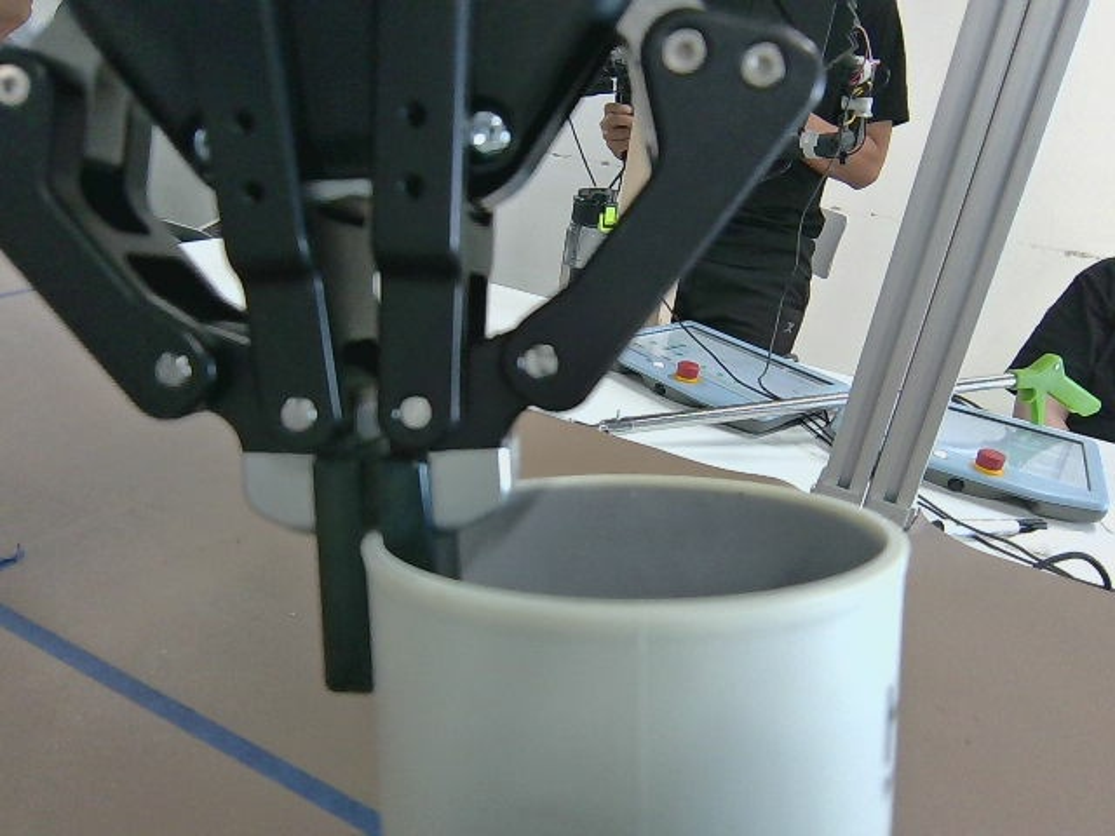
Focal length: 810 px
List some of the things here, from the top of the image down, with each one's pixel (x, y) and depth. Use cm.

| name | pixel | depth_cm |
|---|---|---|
| aluminum extrusion post | [1009, 61] | 45.5 |
| green handled metal rod | [1046, 377] | 104.6 |

